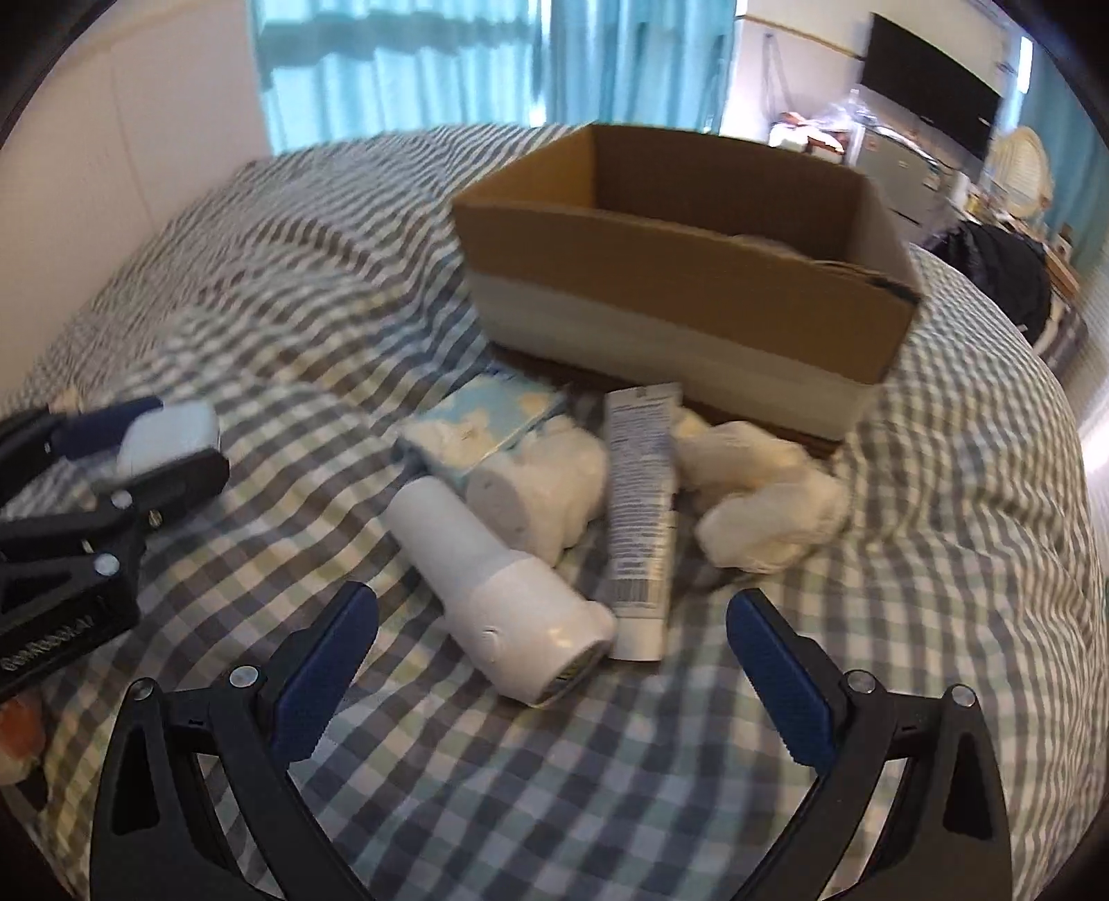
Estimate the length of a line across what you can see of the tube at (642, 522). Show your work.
Actual span: about 2.7 cm
Endpoints: (607, 521), (675, 524)
Apparent span = sqrt((675 - 607)^2 + (524 - 521)^2) = 68 px
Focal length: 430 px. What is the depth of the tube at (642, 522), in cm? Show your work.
Depth = focal length * actual span / apparent span = 430 * 2.7 / 68 = 17.1 cm
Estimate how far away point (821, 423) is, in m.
0.176
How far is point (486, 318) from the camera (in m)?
0.226
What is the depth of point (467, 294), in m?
0.299
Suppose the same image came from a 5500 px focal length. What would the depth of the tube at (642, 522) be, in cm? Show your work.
Depth = focal length * actual span / apparent span = 5500 * 2.7 / 68 = 218.4 cm
